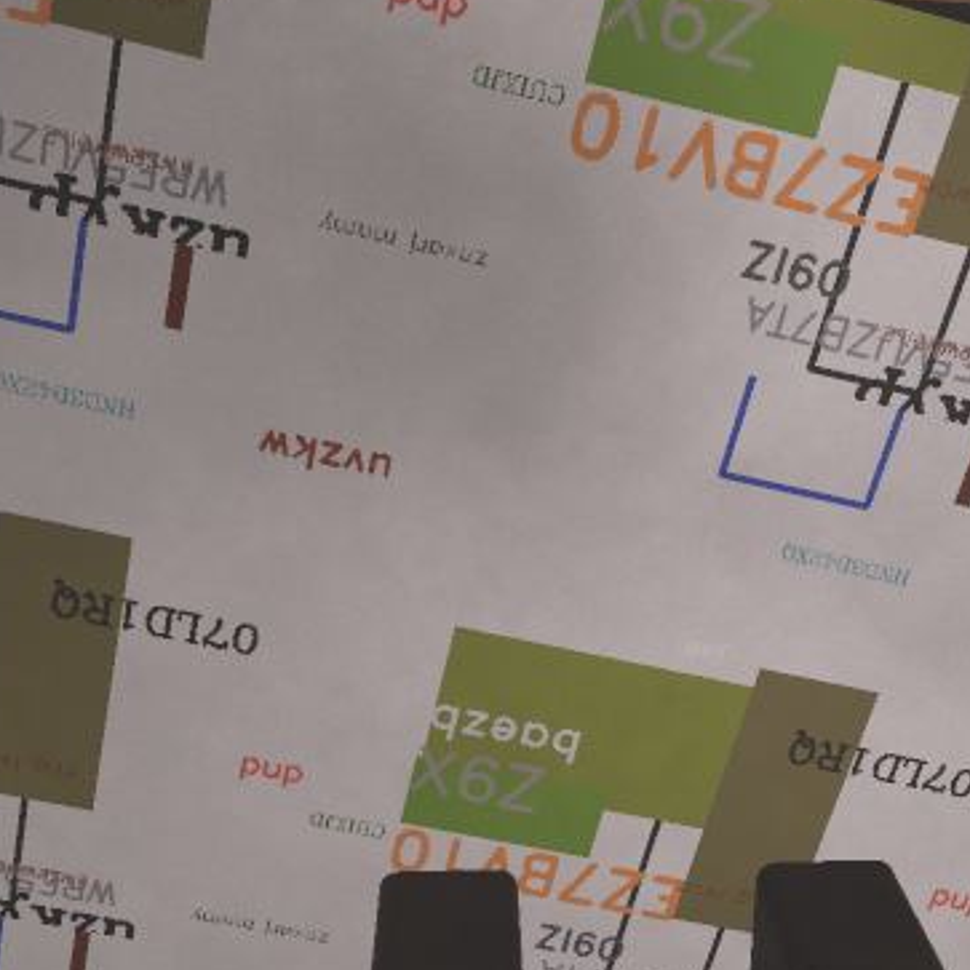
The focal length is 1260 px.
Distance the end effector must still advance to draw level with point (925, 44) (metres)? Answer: 0.082 metres
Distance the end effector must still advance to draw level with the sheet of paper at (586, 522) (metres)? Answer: 0.083 metres
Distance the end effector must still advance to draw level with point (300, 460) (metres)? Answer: 0.083 metres
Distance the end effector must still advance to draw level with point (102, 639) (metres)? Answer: 0.083 metres
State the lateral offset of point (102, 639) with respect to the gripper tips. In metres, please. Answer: left: 0.060 metres
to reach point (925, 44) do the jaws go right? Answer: yes
